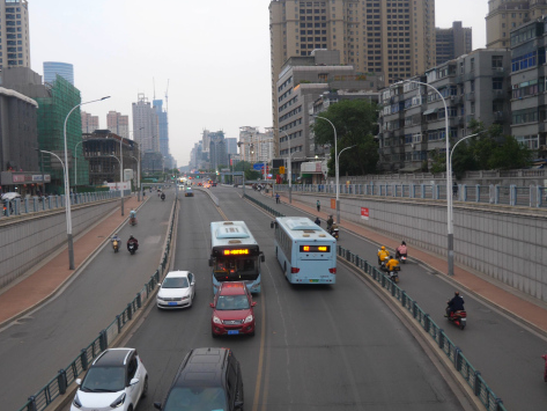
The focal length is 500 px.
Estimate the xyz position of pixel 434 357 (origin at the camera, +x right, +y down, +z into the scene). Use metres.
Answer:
(5.09, 4.83, 16.41)

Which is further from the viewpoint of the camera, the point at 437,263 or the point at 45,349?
the point at 437,263

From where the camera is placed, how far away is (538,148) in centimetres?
5317

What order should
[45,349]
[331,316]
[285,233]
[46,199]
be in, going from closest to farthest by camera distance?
1. [45,349]
2. [331,316]
3. [285,233]
4. [46,199]

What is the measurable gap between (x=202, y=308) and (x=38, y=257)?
1635cm

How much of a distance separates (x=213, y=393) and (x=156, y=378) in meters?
4.88

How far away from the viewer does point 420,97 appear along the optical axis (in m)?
72.0

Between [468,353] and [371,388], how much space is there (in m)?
4.46

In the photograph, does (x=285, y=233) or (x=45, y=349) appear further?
(x=285, y=233)

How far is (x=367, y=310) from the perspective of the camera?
22156 millimetres

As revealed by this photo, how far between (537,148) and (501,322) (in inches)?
1543

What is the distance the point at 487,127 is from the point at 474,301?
148ft

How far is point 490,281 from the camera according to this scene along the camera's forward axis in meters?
26.8

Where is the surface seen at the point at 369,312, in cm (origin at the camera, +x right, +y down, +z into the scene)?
(411, 459, 2196)

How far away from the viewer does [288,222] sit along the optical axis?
2903cm

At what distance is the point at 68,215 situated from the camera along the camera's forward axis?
3160 cm

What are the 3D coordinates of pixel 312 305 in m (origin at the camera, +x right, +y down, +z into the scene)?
(1.78, 4.57, 23.14)

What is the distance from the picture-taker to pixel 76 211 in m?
44.4

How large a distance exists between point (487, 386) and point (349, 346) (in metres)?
5.25

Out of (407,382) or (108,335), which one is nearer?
(407,382)

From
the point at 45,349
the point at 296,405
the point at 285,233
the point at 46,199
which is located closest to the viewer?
the point at 296,405

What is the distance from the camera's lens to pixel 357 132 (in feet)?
264

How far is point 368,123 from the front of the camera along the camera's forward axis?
80438mm
